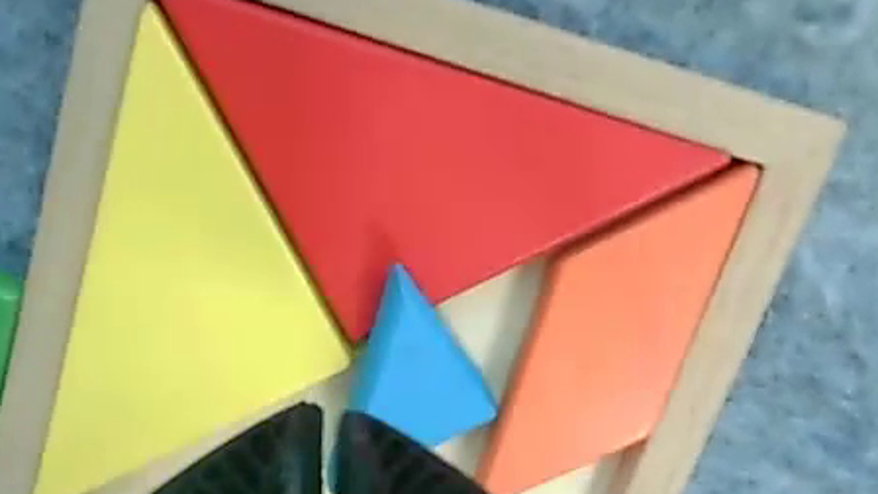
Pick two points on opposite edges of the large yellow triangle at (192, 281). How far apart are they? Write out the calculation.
True size ~ 4.1 cm
Edges: (87, 258), (326, 312)
Size in pixels = sqrt((326 - 87)**2 + (312 - 258)**2) = 245 px
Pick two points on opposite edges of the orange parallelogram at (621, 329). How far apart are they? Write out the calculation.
True size ~ 2.6 cm
Edges: (542, 297), (685, 356)
Size in pixels = sqrt((685 - 542)**2 + (356 - 297)**2) = 155 px
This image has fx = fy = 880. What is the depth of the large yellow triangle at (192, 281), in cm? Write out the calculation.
Depth = focal length * true size / size in pixels = 880 * 4.1 / 245 = 14.7 cm
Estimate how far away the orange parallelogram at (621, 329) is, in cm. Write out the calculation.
Depth = focal length * true size / size in pixels = 880 * 2.6 / 155 = 14.8 cm
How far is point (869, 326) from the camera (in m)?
0.151
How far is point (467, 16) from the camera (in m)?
0.135
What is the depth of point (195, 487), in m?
0.103
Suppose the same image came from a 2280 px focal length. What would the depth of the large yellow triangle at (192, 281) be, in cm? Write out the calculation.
Depth = focal length * true size / size in pixels = 2280 * 4.1 / 245 = 38.2 cm
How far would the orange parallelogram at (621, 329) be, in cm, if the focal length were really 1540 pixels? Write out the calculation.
Depth = focal length * true size / size in pixels = 1540 * 2.6 / 155 = 25.8 cm
